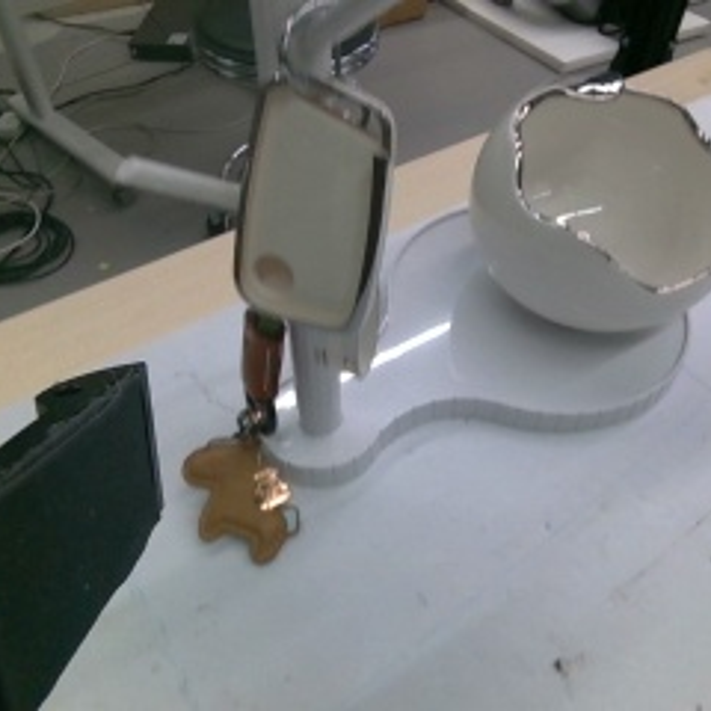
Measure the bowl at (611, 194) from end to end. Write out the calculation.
Real size ≈ 12.3 cm
Endpoints: (510, 115), (697, 301)
Apparent size = √((697 − 510)² + (301 − 115)²) = 264 px
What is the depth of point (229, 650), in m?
0.240
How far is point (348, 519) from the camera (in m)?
0.278
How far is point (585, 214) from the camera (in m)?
0.367
